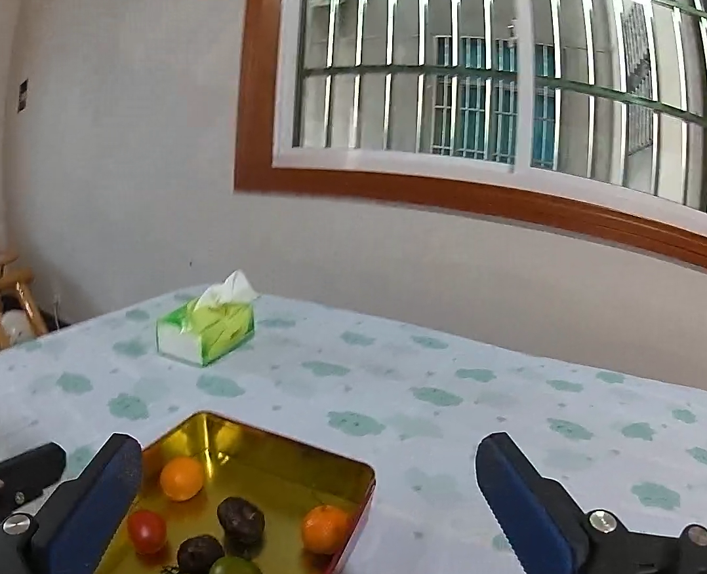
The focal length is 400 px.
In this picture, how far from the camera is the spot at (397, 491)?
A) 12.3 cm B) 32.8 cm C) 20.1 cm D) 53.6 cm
B
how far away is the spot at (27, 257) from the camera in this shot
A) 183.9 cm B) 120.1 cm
A
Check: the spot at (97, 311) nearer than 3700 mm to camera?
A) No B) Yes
B
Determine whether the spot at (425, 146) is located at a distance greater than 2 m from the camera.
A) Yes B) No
B
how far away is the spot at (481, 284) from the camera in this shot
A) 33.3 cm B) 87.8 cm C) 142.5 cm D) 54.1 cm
B
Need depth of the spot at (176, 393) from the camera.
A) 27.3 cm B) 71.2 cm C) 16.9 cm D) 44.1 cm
D
